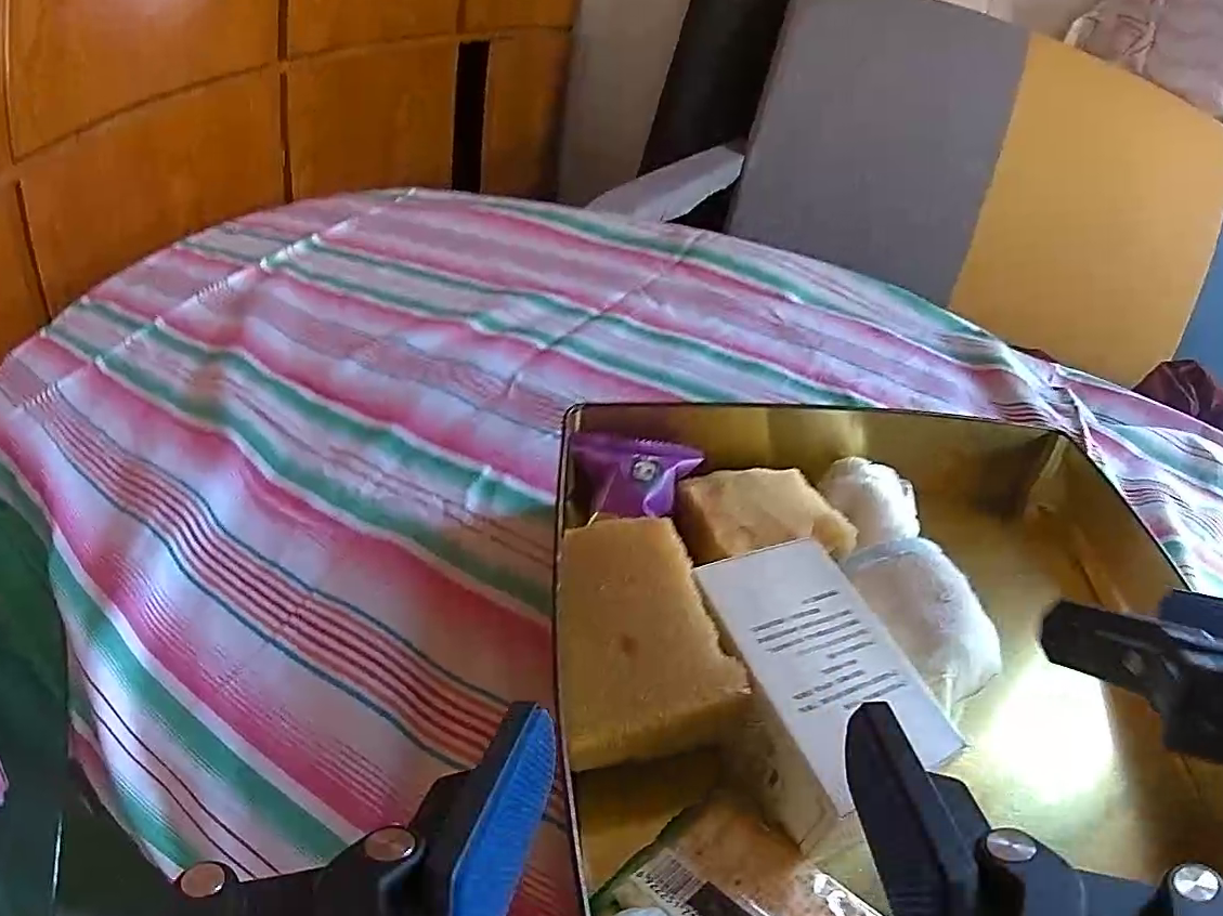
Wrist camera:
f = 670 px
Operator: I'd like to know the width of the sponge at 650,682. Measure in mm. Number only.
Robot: 48
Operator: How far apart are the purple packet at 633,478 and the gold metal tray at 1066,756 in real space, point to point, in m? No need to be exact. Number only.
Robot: 0.22
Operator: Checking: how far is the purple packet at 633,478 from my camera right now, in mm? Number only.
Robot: 268
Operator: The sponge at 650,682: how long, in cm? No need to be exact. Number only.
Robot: 8
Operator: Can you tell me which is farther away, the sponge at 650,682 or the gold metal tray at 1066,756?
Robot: gold metal tray
